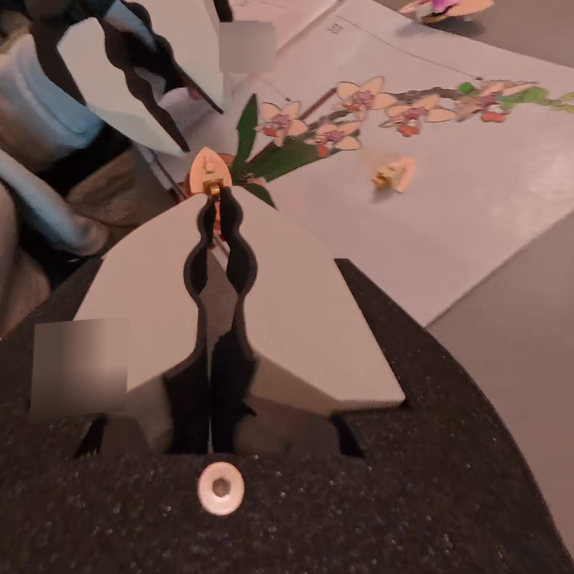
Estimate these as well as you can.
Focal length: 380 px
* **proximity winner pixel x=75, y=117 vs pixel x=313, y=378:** pixel x=313, y=378
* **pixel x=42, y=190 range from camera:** 252 mm
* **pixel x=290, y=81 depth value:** 232 mm
